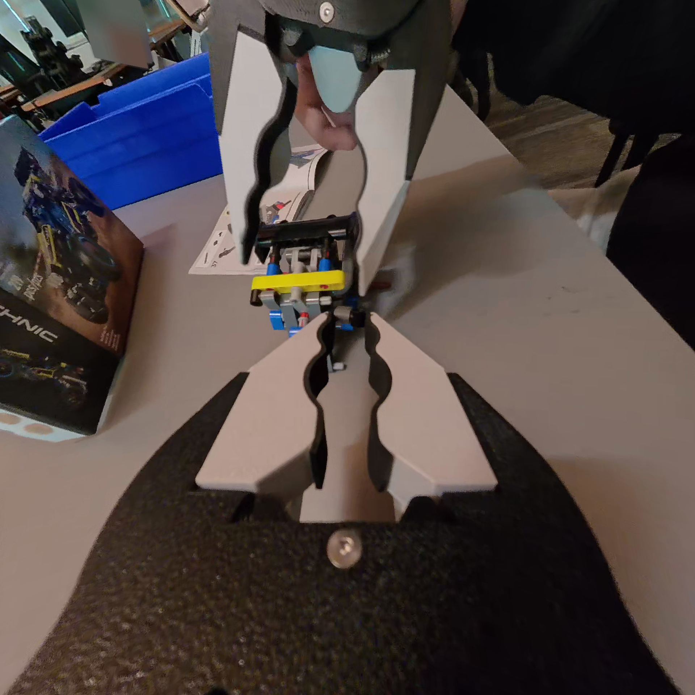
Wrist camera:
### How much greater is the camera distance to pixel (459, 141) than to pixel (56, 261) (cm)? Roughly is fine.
9 cm.

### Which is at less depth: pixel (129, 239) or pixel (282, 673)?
Pixel (282, 673).

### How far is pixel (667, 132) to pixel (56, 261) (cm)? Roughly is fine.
49 cm.

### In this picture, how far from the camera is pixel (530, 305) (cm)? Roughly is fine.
19 cm.

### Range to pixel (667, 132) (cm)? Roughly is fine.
22 cm.

